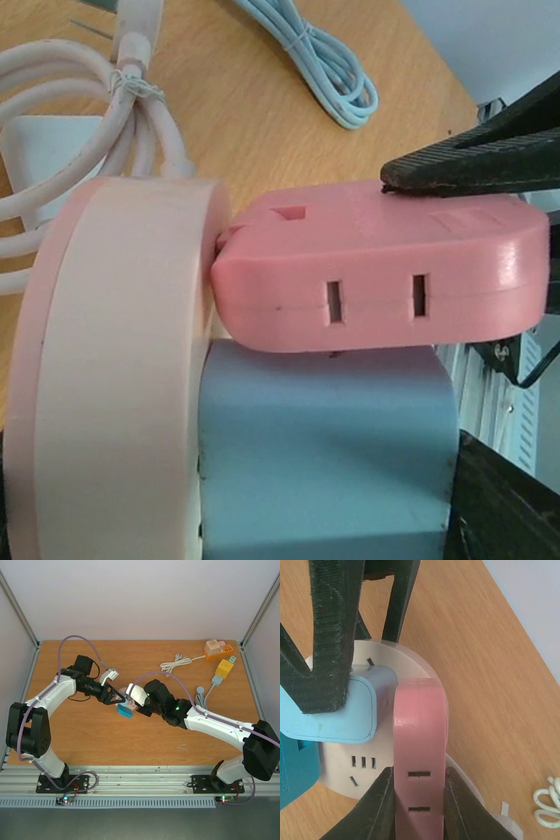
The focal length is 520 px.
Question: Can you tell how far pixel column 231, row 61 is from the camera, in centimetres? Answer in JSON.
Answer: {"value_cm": 37.1}

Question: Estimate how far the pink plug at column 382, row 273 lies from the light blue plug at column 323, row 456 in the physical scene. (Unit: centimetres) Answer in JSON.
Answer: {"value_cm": 3.1}

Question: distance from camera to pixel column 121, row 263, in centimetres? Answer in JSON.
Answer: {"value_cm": 8.2}

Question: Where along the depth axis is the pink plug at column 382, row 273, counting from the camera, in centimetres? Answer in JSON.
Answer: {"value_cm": 8.0}

